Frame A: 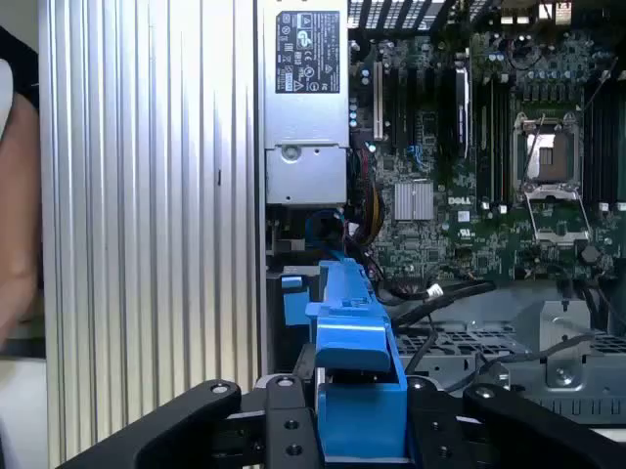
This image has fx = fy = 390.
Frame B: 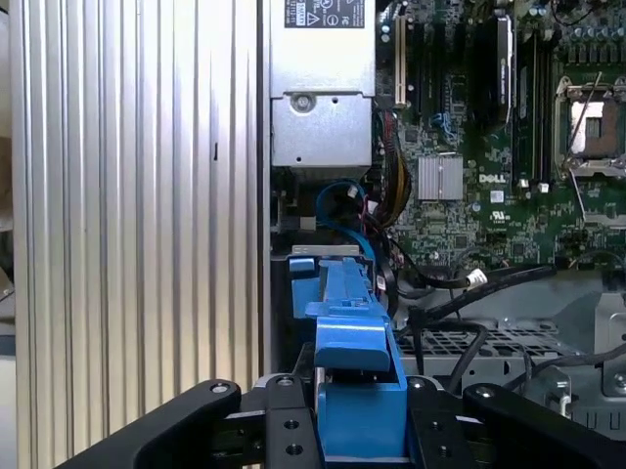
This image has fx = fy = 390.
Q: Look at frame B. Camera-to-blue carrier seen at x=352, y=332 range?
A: Around 11.1 cm.
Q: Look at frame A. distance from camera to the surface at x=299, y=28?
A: 29.6 cm.
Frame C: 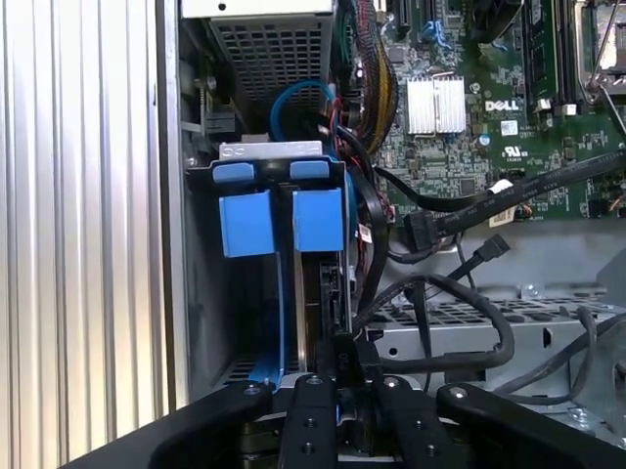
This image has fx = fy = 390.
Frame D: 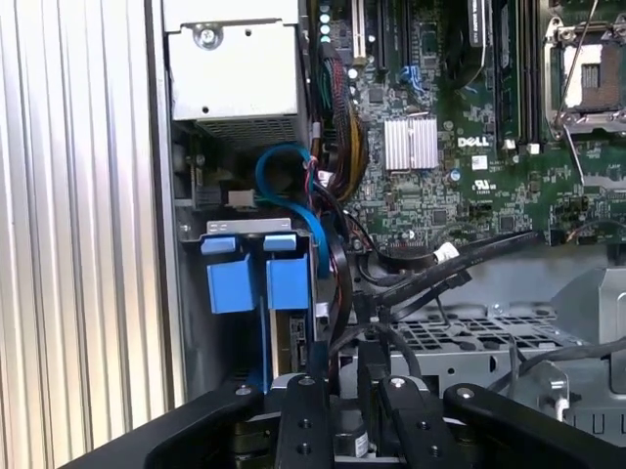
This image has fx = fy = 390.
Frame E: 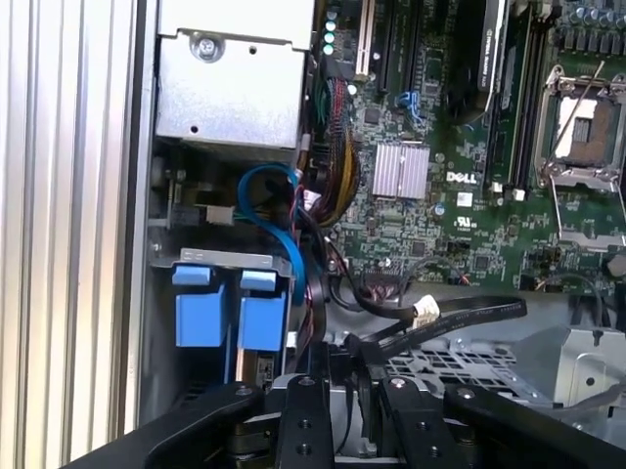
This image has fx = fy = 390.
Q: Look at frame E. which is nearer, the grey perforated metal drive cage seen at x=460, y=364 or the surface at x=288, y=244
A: Pretty sure it's the surface at x=288, y=244.
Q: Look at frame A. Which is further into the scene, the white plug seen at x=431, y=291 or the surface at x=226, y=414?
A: That's the white plug seen at x=431, y=291.
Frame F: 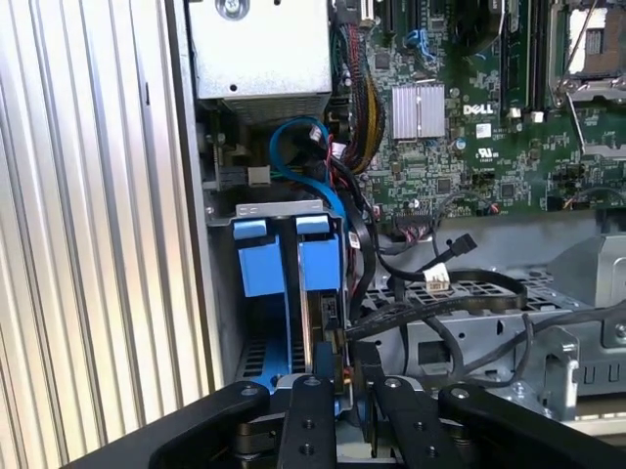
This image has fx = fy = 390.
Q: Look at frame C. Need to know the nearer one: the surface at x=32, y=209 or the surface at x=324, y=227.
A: The surface at x=324, y=227 is nearer.
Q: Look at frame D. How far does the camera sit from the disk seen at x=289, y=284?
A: Looks like 20.1 cm.
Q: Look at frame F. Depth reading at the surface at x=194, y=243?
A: I'd say 18.7 cm.
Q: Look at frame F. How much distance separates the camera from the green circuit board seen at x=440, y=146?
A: 33.0 cm, roughly.
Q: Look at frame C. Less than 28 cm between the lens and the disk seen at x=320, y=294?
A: yes
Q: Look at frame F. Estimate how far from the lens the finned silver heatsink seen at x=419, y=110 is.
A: It's roughly 31.9 cm from the lens.
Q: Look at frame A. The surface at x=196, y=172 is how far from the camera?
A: The camera is 46.9 cm from the surface at x=196, y=172.
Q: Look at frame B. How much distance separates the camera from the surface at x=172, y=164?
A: The depth is 40.8 cm.
